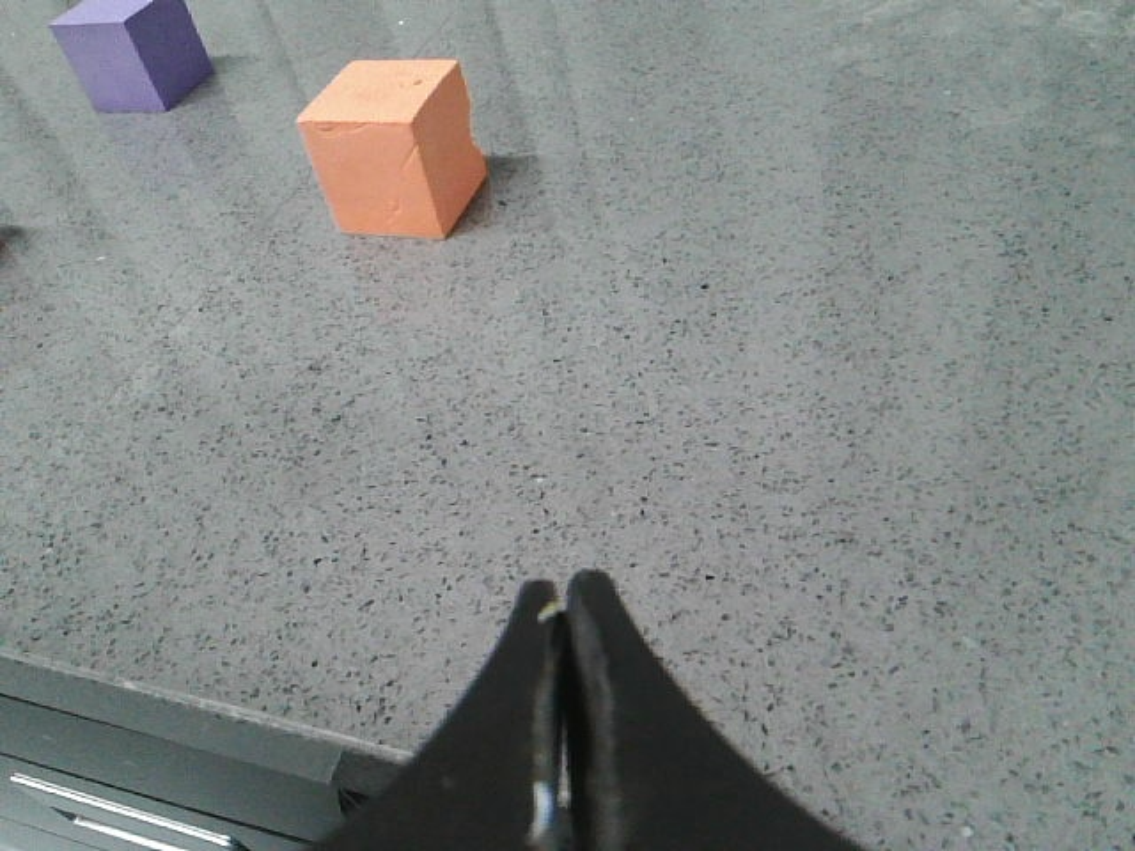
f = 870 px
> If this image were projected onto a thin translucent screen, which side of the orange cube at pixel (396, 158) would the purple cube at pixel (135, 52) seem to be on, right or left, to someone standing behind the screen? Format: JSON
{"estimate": "right"}
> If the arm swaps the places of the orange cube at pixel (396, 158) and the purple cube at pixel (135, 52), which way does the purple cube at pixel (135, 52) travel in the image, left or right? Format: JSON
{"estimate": "right"}
